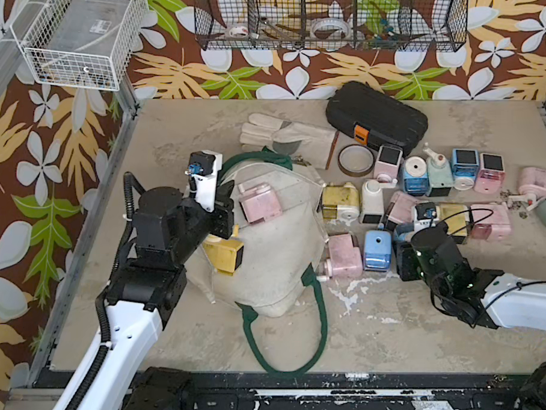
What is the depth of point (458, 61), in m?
1.171
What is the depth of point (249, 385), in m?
0.805
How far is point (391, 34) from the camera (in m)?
0.992
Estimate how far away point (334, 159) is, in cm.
111.0
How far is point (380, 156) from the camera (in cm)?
102.3
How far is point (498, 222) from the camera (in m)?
0.941
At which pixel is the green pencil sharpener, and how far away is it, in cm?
(440, 185), 99.7 cm
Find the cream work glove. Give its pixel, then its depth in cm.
(261, 128), 116.9 cm
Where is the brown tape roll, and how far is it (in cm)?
(355, 160), 111.1 cm
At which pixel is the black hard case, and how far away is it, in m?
(373, 117), 1.129 m
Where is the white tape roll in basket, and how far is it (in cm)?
(326, 27), 100.4 cm
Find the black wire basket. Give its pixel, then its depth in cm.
(319, 1), 100.0 cm
